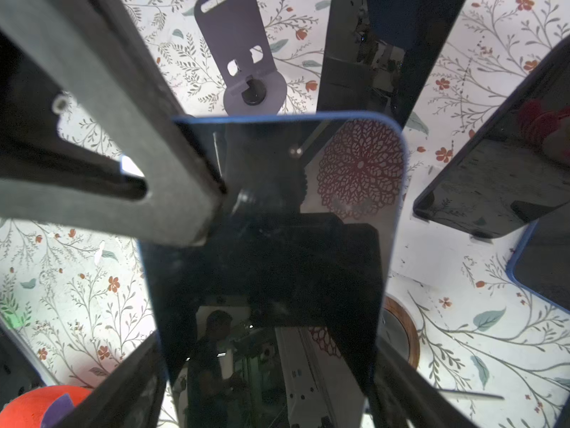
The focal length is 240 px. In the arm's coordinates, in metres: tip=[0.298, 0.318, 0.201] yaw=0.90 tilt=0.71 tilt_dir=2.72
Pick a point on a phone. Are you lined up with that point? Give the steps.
Phone: at (534, 159)
Where the gripper would land if lowered vertically: (262, 343)
Error right in the image ≈ 0.154 m
Error up in the image ≈ 0.085 m
Image right, in the arm's axes = (cos(yaw), sin(yaw)) = (cos(0.90), sin(0.90)) = (0.622, 0.783)
Image up, in the arm's axes = (-sin(yaw), cos(yaw)) = (-0.783, 0.622)
Move = error right × image right + error up × image up = 0.154 × (0.622, 0.783) + 0.085 × (-0.783, 0.622) = (0.029, 0.173) m
New position = tip + move = (0.298, 0.318) + (0.029, 0.173) = (0.327, 0.491) m
Distance to move = √(0.029² + 0.173²) = 0.175 m
Lined up (within 0.02 m)? 0.175 ≥ 0.02, so no
